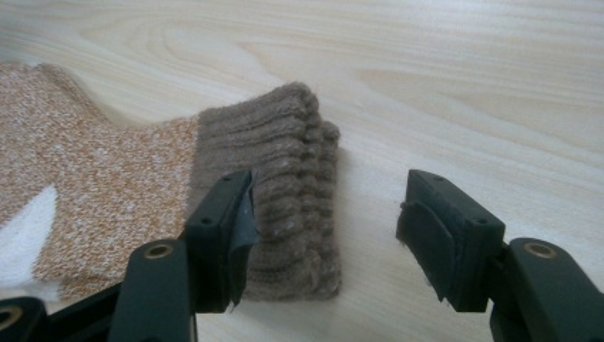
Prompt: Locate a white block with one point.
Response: Can't see any white block.

Prompt: Need depth of the ribbed grey-brown cuff from the camera. Use cm.
Response: 11.6

Prompt: Depth-wise, how much farther is the surface at (150, 117) than the surface at (399, 291) in cm?
Response: 7.2

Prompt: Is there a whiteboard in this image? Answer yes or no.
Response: No.

